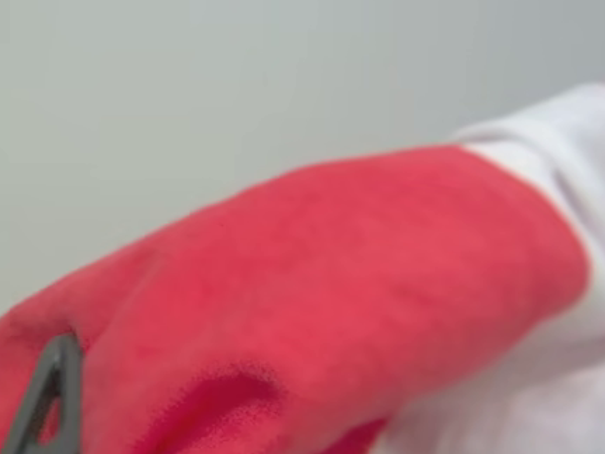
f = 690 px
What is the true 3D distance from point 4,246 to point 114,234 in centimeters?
about 14.8 cm
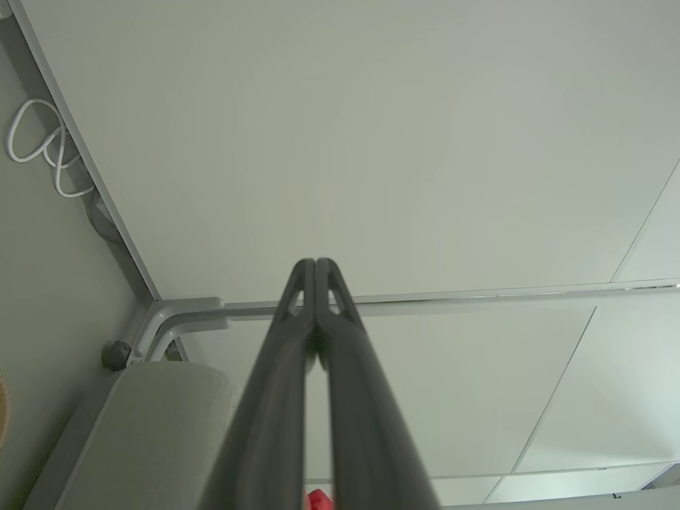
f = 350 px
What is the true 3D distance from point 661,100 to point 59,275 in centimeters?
about 119.4 cm
